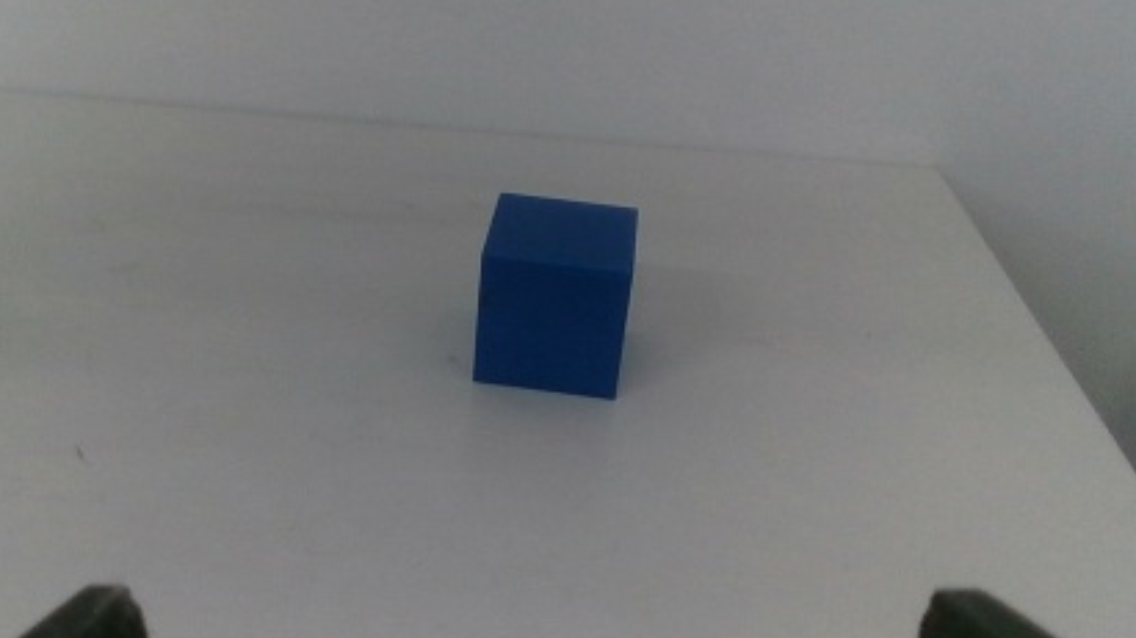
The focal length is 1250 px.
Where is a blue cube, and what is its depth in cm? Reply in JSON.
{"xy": [556, 266], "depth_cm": 41.5}
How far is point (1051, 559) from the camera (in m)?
0.374
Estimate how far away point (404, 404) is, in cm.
42.8
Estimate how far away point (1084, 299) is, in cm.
67.8
